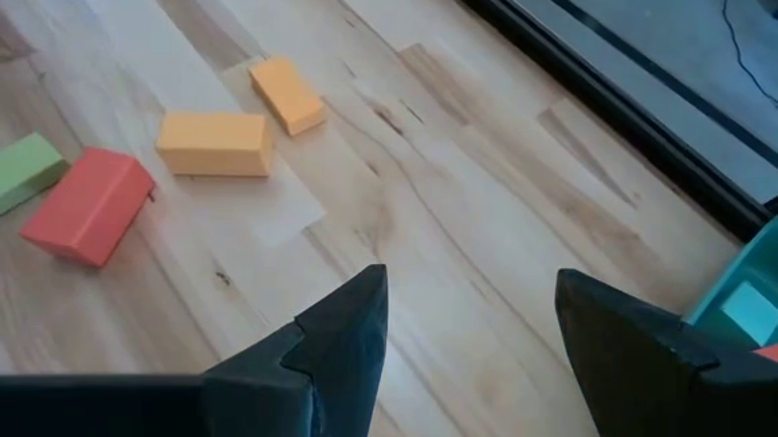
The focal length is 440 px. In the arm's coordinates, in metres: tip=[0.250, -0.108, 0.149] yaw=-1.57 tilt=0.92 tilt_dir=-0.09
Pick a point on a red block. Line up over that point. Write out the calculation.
Red block: pixel (78, 223)
Where the gripper would land: (421, 390)
Error right in the picture: about -0.188 m
Error up in the picture: about 0.072 m
Picture right, in the arm's axes = (cos(yaw), sin(yaw)) = (cos(-1.57), sin(-1.57)) = (0.001, -1.000)
Picture up, in the arm's axes = (-sin(yaw), cos(yaw)) = (1.000, 0.001)
Move = error right * picture right + error up * picture up = -0.188 * (0.001, -1.000) + 0.072 * (1.000, 0.001) = (0.072, 0.188) m
New position = tip + move = (0.250, -0.108) + (0.072, 0.188) = (0.322, 0.080) m
Length of the move = sqrt(0.072^2 + 0.188^2) = 0.201 m
Lined up already (within 0.02 m)? 0.201 >= 0.02, so no
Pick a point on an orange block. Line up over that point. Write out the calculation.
Orange block: pixel (285, 89)
Where the gripper would land: (421, 390)
Error right in the picture: about -0.105 m
Error up in the picture: about 0.195 m
Picture right, in the arm's axes = (cos(yaw), sin(yaw)) = (cos(-1.57), sin(-1.57)) = (0.001, -1.000)
Picture up, in the arm's axes = (-sin(yaw), cos(yaw)) = (1.000, 0.001)
Move = error right * picture right + error up * picture up = -0.105 * (0.001, -1.000) + 0.195 * (1.000, 0.001) = (0.195, 0.105) m
New position = tip + move = (0.250, -0.108) + (0.195, 0.105) = (0.445, -0.003) m
Length of the move = sqrt(0.195^2 + 0.105^2) = 0.221 m
Lined up already (within 0.02 m)? 0.221 >= 0.02, so no
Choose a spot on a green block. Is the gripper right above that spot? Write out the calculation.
Green block: pixel (34, 166)
Where the gripper would land: (421, 390)
Error right in the picture: about -0.236 m
Error up in the picture: about 0.113 m
Picture right, in the arm's axes = (cos(yaw), sin(yaw)) = (cos(-1.57), sin(-1.57)) = (0.001, -1.000)
Picture up, in the arm's axes = (-sin(yaw), cos(yaw)) = (1.000, 0.001)
Move = error right * picture right + error up * picture up = -0.236 * (0.001, -1.000) + 0.113 * (1.000, 0.001) = (0.113, 0.236) m
New position = tip + move = (0.250, -0.108) + (0.113, 0.236) = (0.363, 0.128) m
Length of the move = sqrt(0.113^2 + 0.236^2) = 0.262 m
Lined up (within 0.02 m)? 0.262 >= 0.02, so no
